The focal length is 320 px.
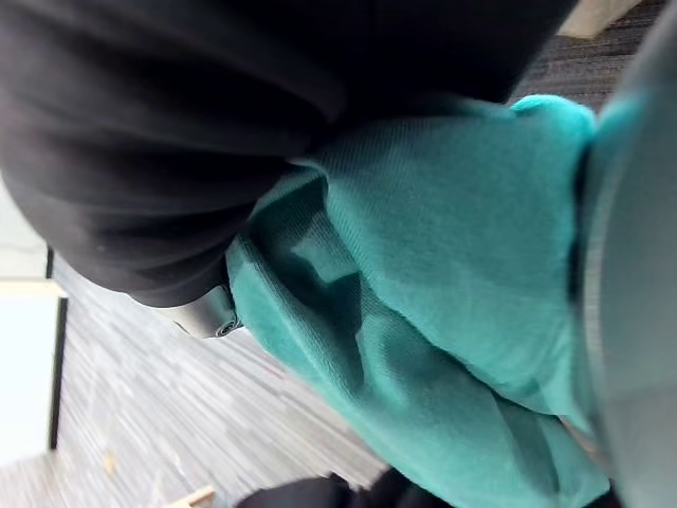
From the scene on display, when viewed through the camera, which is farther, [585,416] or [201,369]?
[201,369]

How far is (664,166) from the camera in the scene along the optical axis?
0.063m

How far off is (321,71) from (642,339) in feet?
0.292

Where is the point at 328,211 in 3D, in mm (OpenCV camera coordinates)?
(-1, -12, 69)

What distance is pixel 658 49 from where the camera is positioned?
0.063 meters

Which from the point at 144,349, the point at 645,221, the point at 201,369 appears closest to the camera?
the point at 645,221

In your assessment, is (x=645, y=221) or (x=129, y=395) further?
(x=129, y=395)

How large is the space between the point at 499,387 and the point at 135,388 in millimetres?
1692

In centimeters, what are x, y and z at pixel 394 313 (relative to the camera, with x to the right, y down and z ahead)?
(1.5, 1.1, 7.5)

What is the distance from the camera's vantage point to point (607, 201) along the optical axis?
66 mm

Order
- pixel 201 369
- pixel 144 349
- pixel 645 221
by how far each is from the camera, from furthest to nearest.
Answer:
pixel 144 349
pixel 201 369
pixel 645 221

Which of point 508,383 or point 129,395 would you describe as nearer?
point 508,383

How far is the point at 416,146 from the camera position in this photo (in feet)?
0.206

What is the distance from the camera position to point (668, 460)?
0.079 metres

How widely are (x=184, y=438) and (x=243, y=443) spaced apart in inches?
12.97

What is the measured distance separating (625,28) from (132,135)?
76.2 cm

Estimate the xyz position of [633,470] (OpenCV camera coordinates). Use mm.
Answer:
(81, 54, 83)

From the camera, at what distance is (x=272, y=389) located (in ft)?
3.106

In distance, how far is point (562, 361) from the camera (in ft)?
0.248

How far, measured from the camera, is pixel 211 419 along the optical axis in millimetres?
1095

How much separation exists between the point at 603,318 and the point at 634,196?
27 mm

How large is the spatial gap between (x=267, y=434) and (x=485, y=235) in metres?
1.044

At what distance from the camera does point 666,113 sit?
0.199 ft
